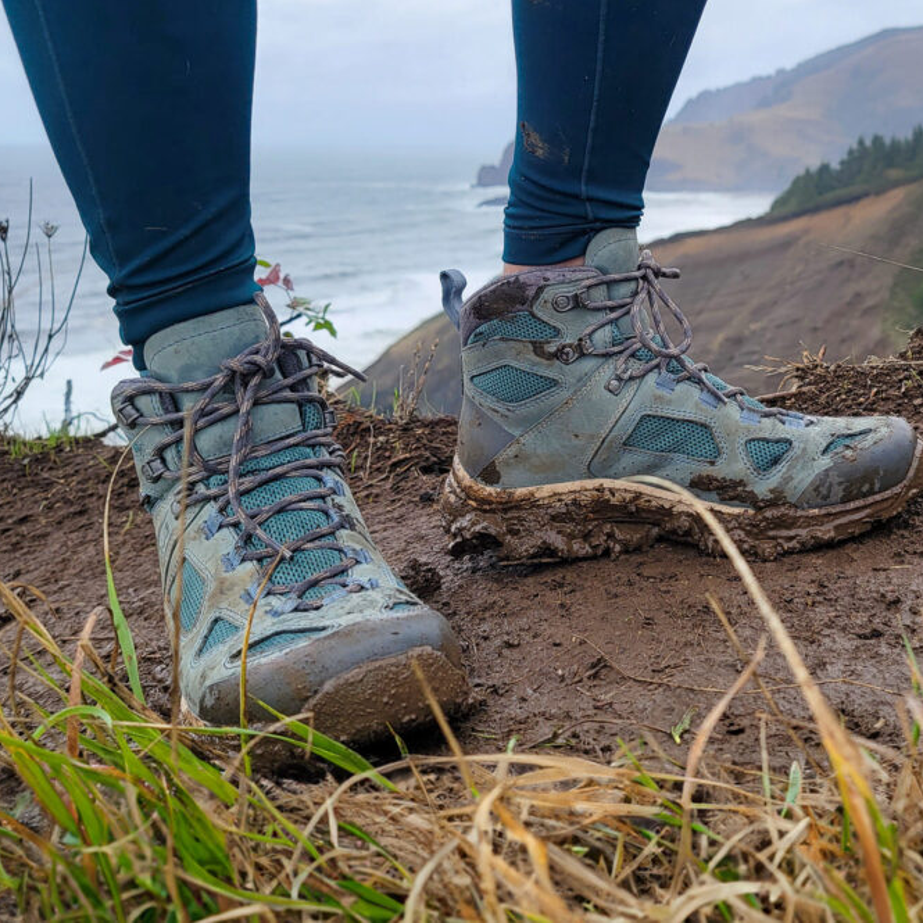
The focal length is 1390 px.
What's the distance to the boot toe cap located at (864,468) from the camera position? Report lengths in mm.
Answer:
800 mm
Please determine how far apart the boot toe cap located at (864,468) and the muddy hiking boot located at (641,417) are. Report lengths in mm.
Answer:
130 mm
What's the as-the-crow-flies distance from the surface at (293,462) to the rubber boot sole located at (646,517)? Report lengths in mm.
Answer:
215 mm
